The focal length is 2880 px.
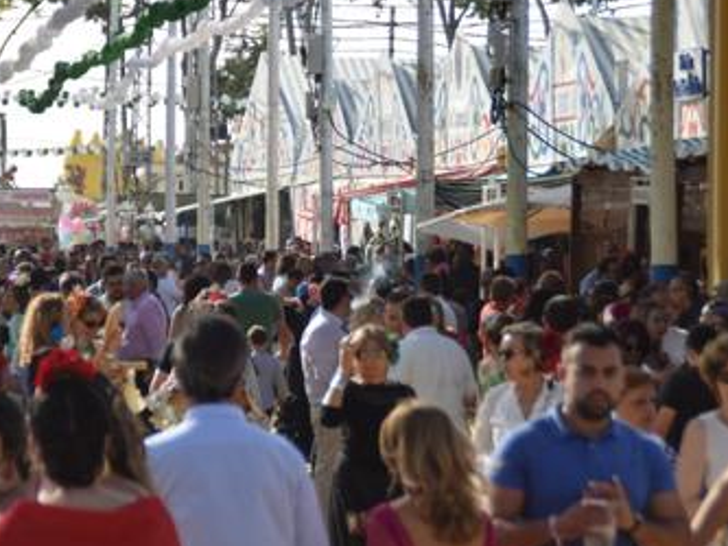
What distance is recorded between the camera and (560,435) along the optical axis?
8.38 m

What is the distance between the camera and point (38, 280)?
2544 cm

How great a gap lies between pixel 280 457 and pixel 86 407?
980 millimetres

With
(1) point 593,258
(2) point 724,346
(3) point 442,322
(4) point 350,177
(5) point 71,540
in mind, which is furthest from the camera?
(4) point 350,177

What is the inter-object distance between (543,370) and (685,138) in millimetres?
21929

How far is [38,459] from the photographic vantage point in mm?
7211

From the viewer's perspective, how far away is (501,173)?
4550cm

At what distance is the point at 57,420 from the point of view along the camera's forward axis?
7.21 metres

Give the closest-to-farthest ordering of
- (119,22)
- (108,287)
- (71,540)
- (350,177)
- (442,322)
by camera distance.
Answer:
1. (71,540)
2. (442,322)
3. (108,287)
4. (350,177)
5. (119,22)

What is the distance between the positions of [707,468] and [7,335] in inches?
489

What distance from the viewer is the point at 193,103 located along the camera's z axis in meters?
65.6

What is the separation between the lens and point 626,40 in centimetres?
4257

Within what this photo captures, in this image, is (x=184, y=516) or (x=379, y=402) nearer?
(x=184, y=516)

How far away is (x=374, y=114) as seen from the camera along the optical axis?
199ft

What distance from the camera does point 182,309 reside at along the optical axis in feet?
63.5

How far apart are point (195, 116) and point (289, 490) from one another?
59239 millimetres

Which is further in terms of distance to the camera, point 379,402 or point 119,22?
point 119,22

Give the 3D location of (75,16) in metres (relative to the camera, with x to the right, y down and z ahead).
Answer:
(-3.01, -2.68, 29.90)

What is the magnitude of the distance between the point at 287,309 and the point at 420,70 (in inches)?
544

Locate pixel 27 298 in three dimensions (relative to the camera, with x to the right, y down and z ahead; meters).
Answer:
(-2.70, 0.20, 22.98)

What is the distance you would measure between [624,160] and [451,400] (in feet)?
67.9

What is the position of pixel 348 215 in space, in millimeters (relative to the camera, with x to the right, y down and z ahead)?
(-310, -1174, 58363)
